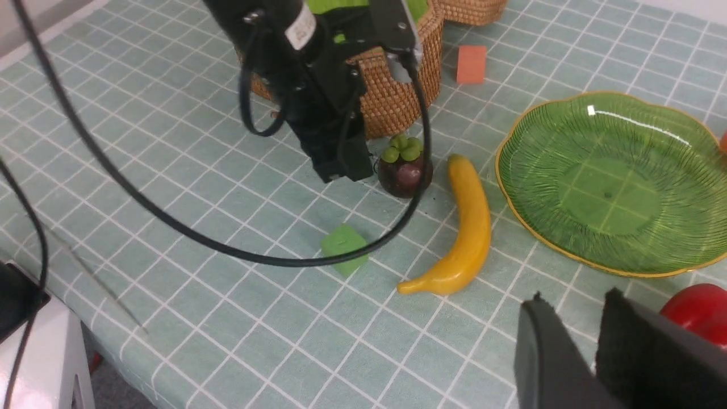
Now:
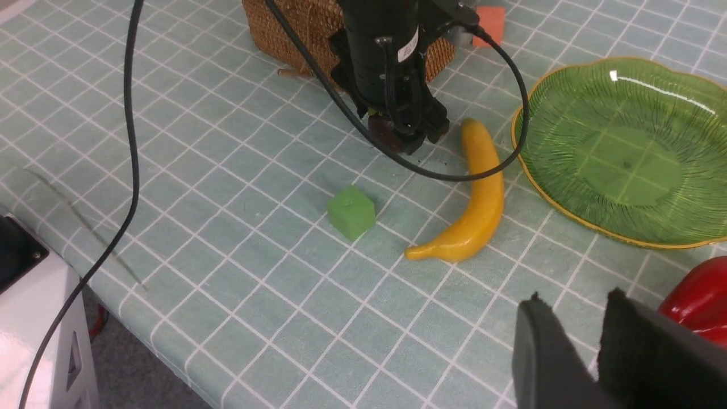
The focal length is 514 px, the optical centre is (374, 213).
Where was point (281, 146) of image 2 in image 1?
[276, 186]
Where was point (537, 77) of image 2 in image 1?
[518, 112]
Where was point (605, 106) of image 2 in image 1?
[585, 138]
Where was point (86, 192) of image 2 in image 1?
[86, 237]
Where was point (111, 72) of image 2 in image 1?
[108, 117]
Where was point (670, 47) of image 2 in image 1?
[645, 79]
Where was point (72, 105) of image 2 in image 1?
[70, 151]
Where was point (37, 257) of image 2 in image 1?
[39, 302]
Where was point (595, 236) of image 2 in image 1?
[579, 266]
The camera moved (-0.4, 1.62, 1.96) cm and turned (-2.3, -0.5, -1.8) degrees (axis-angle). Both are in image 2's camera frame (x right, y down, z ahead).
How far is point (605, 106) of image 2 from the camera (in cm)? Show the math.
In image 1: (585, 138)
Lens distortion: small
With the camera's turn undone = (585, 138) rotated by (2.3, 0.5, 1.8) degrees = (594, 123)
Parallax in y = 123 - 106 = 17 px
Pixels from centre = 123 - 213 = -90 px
Depth = (focal length · move down - pixels from centre · move ahead) / parallax = (514 · 1.62 - (-90) · 1.96) / 17 = (832.68 - (-176.4)) / 17 = 1009.08 / 17 = 59.4 cm
